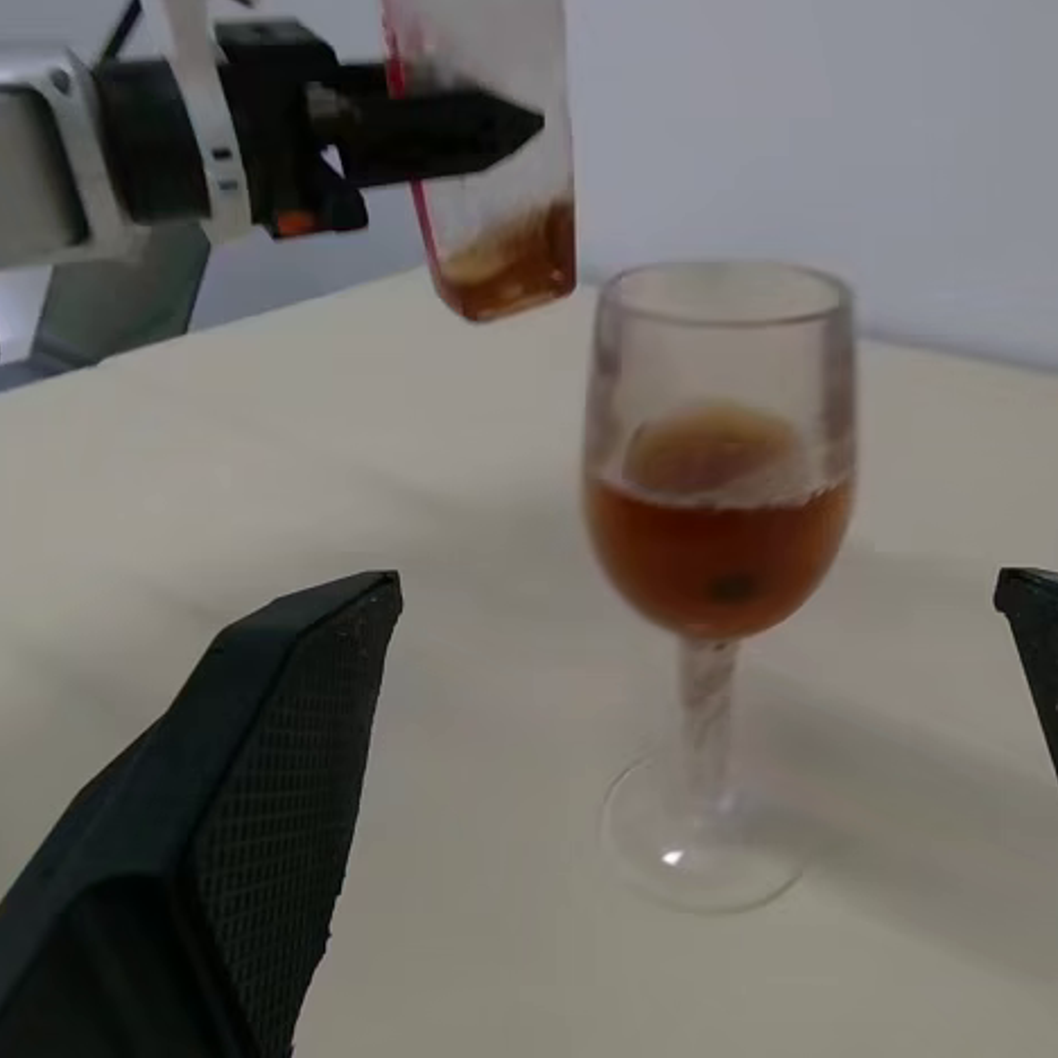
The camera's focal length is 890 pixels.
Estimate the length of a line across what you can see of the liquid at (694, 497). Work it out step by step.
Real span ≈ 5.7 cm
Edge pixels: (633, 439), (803, 601)
Apparent span = √((803 − 633)² + (601 − 439)²) = 235 px
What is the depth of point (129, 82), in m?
0.24
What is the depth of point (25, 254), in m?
0.24
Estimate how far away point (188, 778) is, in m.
0.06
